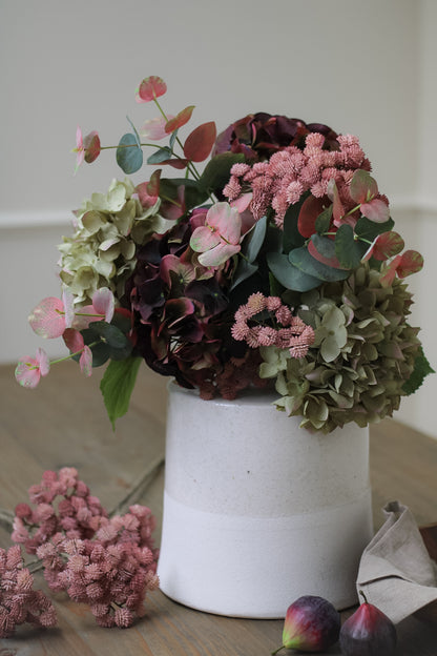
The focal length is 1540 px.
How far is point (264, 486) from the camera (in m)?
1.24
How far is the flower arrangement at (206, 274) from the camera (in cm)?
120.2
